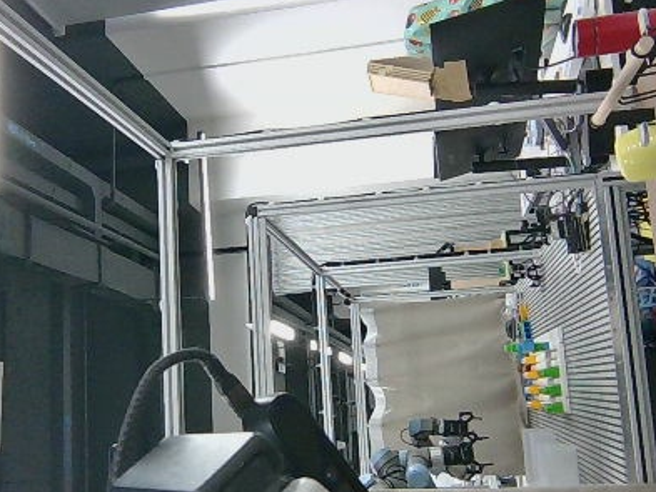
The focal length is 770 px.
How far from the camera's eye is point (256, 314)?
217.8cm

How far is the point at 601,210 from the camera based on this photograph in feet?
6.445

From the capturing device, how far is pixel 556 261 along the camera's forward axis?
8.799 feet

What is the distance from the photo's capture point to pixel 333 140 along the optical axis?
155.1 cm

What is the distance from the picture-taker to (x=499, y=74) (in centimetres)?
234.1

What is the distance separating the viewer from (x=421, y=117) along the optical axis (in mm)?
1491

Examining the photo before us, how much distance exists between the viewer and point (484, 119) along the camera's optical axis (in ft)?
4.798

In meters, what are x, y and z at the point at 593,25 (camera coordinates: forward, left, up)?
(1.312, -0.436, 0.363)

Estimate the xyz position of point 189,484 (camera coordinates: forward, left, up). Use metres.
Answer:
(0.212, 0.039, -0.067)

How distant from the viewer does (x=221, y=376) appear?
359mm

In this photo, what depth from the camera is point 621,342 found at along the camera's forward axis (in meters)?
1.880

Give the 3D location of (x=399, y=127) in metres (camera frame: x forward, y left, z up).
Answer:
(1.505, -0.137, 0.228)
